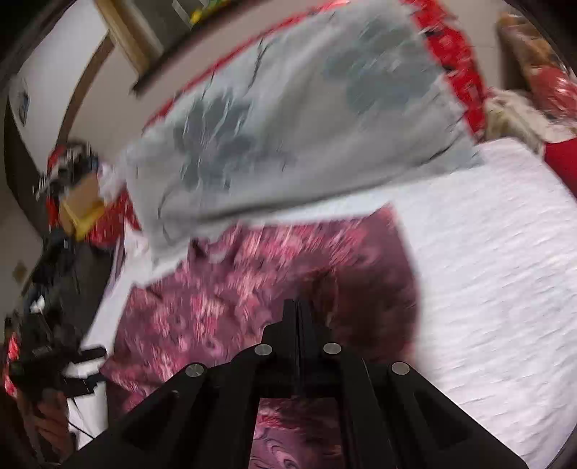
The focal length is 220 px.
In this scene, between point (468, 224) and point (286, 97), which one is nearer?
point (468, 224)

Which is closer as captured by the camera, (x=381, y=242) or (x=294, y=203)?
(x=381, y=242)

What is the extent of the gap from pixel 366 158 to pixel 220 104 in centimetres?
21.3

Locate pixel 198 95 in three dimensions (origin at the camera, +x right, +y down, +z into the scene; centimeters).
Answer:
(-14.6, -23.7, 26.4)

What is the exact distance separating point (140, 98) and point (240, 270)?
79.4 cm

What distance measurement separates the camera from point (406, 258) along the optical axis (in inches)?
6.58

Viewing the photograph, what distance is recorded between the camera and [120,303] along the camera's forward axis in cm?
39.3

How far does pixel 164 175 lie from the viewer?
12.67 inches

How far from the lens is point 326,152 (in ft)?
0.803

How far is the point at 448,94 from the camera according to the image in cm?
17.6

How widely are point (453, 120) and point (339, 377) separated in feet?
0.971

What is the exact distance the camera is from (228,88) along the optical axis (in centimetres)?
24.7

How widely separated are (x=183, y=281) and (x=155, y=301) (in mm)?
55

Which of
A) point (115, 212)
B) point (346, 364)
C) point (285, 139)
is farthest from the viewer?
point (115, 212)

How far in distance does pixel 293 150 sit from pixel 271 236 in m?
0.109

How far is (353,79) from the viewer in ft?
0.630

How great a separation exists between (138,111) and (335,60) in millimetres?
781

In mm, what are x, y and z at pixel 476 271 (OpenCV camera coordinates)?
(149, 20, 132)

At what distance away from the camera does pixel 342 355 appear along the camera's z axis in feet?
0.242

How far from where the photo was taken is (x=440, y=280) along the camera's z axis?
0.147 m

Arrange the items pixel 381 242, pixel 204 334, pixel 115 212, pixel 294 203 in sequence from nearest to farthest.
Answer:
pixel 381 242
pixel 204 334
pixel 294 203
pixel 115 212

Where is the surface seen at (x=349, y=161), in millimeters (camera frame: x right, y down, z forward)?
(68, -102, 244)
